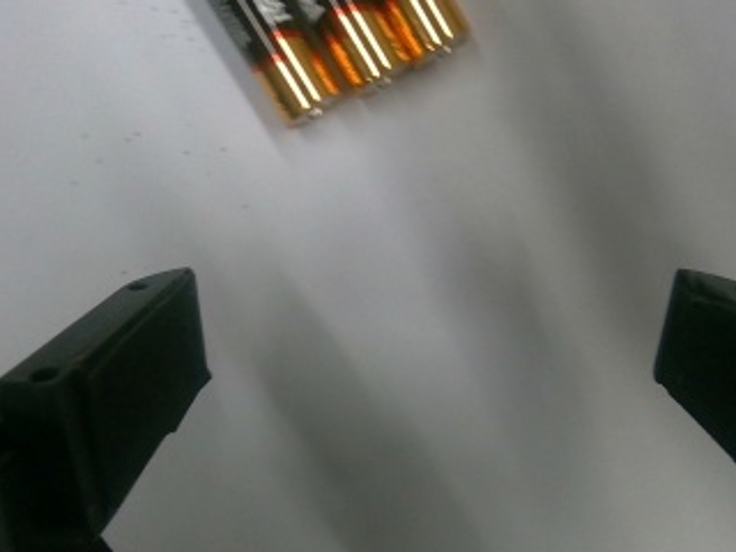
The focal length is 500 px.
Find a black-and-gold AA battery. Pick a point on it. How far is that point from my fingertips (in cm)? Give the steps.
Where the fingertips would meet: at (427, 305), depth ≈ 11.2 cm
Black-and-gold AA battery: at (293, 72), depth ≈ 10.1 cm
Forward = object depth - fingertip depth = 10.1 - 11.2 = -1.1 cm
Right of the fingertips ≈ -2.8 cm
Down from the fingertips ≈ -4.8 cm
Distance = √(forward² + right² + down²) = √((-1.1)² + (-2.8)² + (-4.8)²) = 5.7 cm
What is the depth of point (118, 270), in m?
0.115
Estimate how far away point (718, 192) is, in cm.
12.1
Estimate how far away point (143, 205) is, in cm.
11.3
